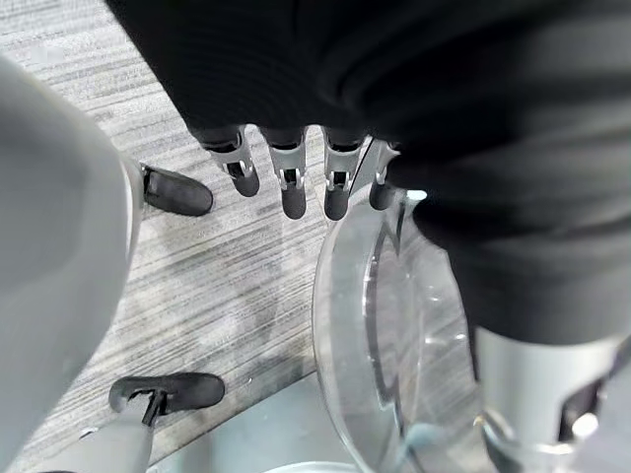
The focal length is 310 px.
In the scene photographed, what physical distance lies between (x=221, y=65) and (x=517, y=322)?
0.081 metres

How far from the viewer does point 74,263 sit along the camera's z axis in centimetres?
16.5

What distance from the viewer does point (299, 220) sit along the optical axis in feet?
1.883

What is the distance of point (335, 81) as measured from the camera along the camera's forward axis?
6.1 centimetres

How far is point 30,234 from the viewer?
0.138 meters

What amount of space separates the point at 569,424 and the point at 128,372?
581mm

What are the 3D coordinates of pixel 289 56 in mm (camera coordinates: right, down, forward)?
(-7, -39, 60)

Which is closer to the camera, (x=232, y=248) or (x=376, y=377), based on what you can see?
(x=376, y=377)

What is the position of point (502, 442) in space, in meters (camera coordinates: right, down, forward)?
(0.046, 0.048, 0.078)

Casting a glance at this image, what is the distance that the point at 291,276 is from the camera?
0.576 m

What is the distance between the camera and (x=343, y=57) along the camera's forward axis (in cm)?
5.4

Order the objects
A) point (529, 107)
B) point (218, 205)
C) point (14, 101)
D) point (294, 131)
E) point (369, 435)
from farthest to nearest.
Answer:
1. point (218, 205)
2. point (369, 435)
3. point (14, 101)
4. point (294, 131)
5. point (529, 107)

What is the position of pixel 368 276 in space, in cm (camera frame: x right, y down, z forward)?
(3.9, 1.9, 26.6)

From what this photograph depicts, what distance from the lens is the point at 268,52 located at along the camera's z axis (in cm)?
6.0

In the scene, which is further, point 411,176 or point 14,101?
point 14,101

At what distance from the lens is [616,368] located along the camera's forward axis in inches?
5.59

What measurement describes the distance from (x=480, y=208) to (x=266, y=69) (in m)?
0.052

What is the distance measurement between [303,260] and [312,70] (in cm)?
52.3

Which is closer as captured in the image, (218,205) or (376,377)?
(376,377)

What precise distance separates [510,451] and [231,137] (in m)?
0.128

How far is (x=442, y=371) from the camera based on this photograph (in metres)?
0.227

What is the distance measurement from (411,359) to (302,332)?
37.3 centimetres

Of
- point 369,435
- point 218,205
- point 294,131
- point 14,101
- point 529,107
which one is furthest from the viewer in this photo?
point 218,205
